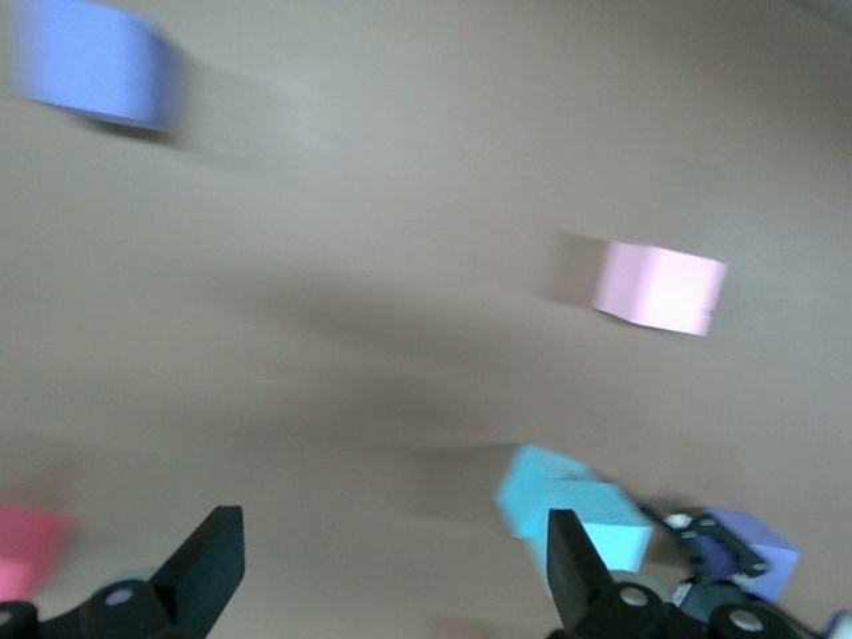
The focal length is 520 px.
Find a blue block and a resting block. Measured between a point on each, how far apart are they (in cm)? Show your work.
Blue block: at (534, 466), depth ≈ 44.1 cm
Resting block: at (655, 286), depth ≈ 38.7 cm
Difference across the image ≈ 17.0 cm
Depth difference = 44.1 - 38.7 = 5.4 cm
Total distance = √(difference across the image² + depth difference²) = √(17.0² + 5.4²) = 17.8 cm
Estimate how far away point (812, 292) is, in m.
0.486
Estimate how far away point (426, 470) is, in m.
0.466
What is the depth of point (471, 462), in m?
0.471
